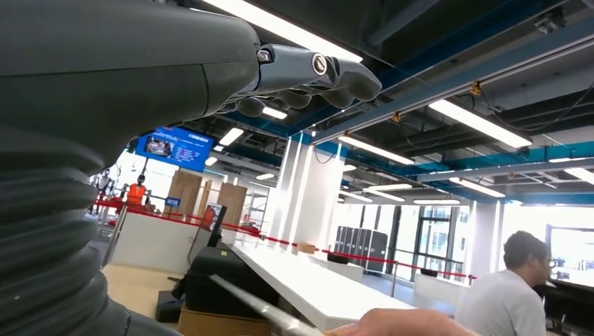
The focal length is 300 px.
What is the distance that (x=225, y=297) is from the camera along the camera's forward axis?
2.065ft
